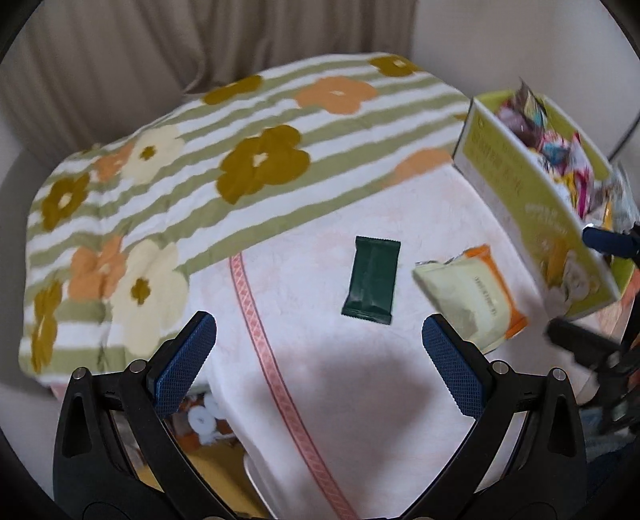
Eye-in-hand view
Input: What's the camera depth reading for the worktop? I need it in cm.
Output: ~20.2 cm
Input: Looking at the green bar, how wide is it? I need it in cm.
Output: ~4.9 cm
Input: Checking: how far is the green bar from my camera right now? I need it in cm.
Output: ~25.8 cm
